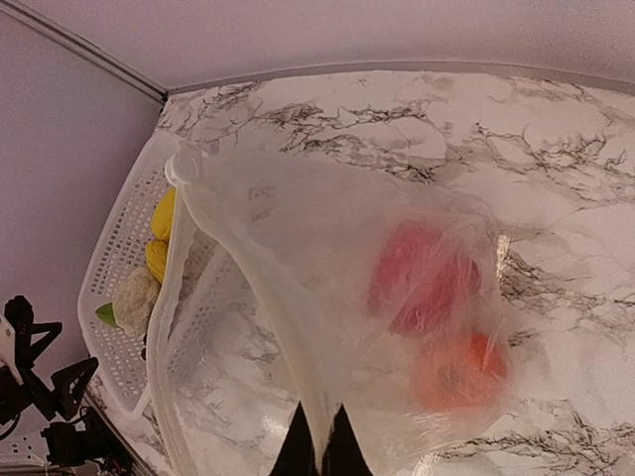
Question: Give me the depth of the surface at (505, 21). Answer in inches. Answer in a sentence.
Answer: The surface at (505, 21) has a depth from the camera of 10.8 inches.

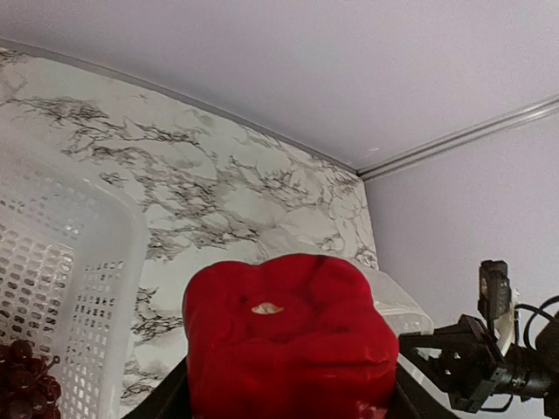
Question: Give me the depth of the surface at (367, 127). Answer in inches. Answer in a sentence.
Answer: The surface at (367, 127) has a depth from the camera of 22.7 inches.

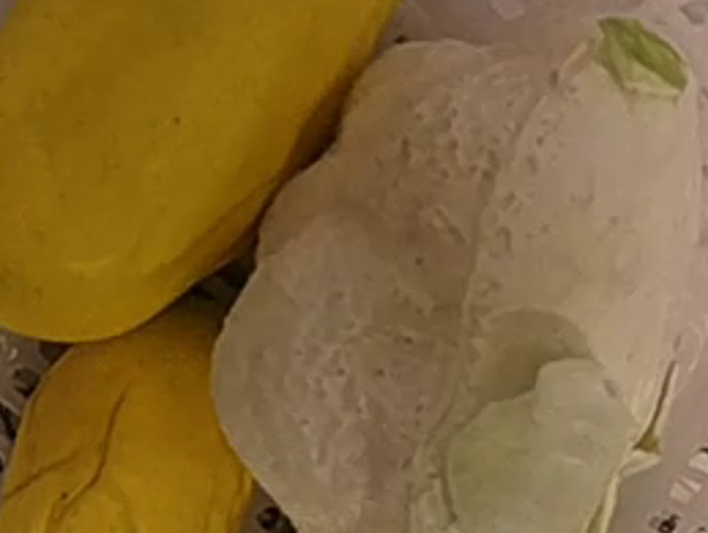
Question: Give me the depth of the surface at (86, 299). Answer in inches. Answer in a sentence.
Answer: The surface at (86, 299) has a depth from the camera of 5.6 inches.

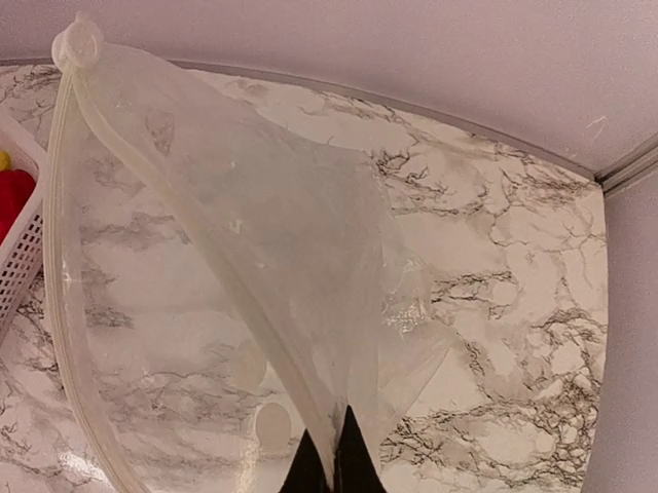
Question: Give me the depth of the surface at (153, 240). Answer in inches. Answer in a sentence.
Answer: The surface at (153, 240) has a depth from the camera of 13.7 inches.

